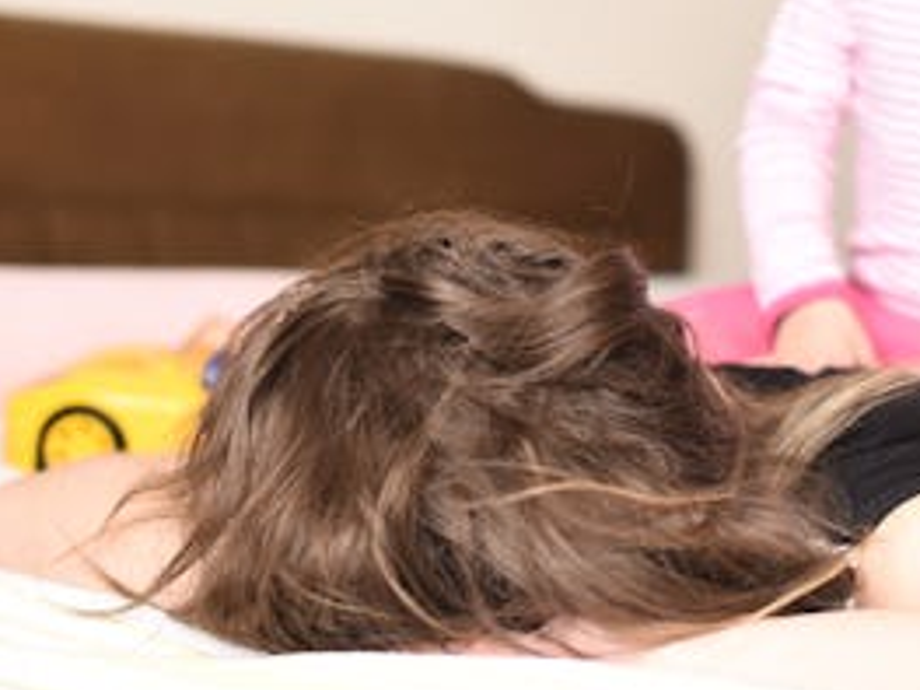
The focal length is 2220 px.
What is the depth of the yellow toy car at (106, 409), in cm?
140.7
